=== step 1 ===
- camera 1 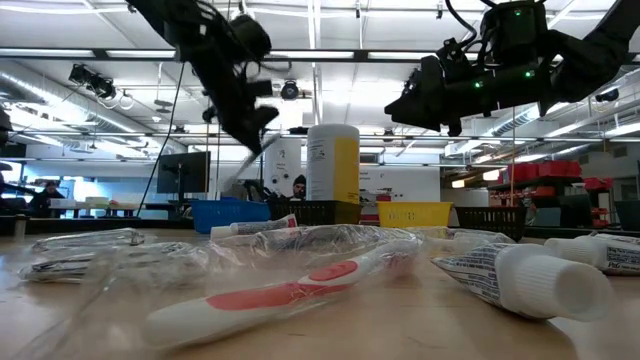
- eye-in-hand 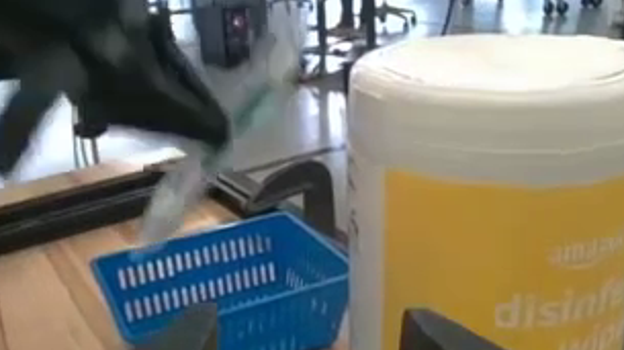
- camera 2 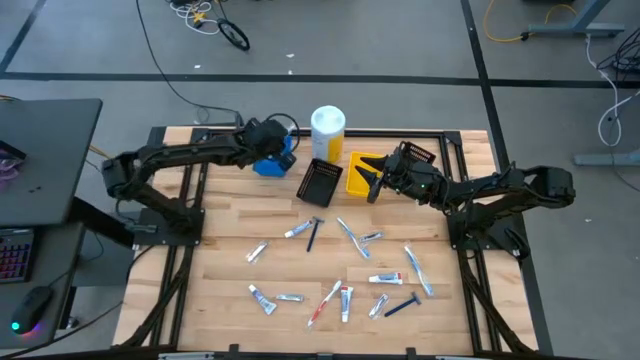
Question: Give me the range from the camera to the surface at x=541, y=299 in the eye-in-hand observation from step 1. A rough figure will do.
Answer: Approx. 9in

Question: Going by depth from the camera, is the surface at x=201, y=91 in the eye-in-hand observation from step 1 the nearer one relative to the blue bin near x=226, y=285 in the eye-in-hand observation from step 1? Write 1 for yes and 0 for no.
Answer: 1

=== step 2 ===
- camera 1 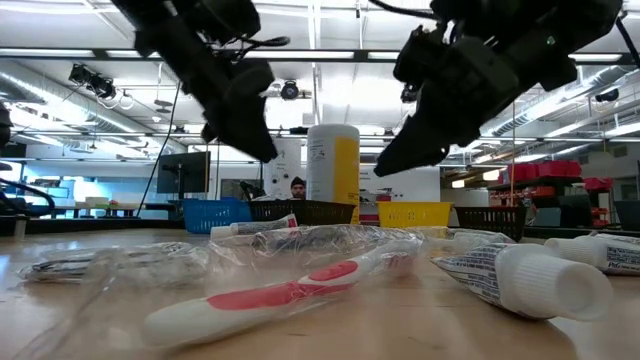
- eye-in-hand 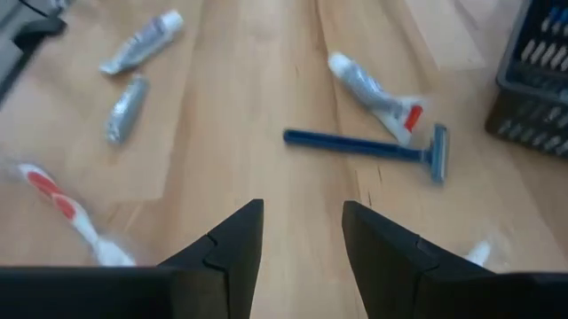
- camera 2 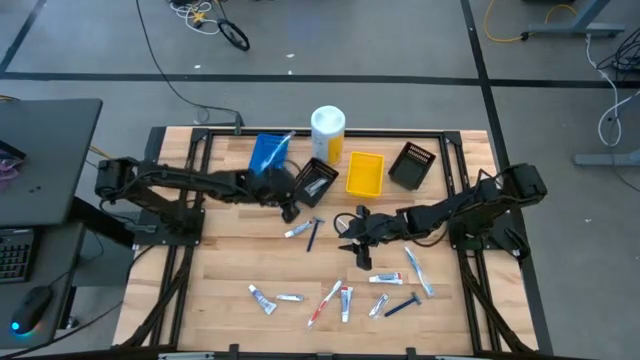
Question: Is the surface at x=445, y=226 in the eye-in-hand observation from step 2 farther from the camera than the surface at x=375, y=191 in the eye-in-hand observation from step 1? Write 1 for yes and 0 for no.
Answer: 0

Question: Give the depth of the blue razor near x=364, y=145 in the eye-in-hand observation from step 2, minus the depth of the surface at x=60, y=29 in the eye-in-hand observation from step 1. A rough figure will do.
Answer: -3in

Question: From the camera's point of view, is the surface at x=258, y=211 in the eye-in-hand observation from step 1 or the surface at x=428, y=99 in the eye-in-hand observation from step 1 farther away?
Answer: The surface at x=258, y=211 in the eye-in-hand observation from step 1

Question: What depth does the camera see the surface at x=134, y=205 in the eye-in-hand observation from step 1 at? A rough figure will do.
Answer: Approx. 26in

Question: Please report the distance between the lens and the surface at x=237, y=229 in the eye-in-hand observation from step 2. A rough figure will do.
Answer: Approx. 3in

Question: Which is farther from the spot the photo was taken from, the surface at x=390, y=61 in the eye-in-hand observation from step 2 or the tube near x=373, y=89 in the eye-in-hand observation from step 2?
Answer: The surface at x=390, y=61 in the eye-in-hand observation from step 2

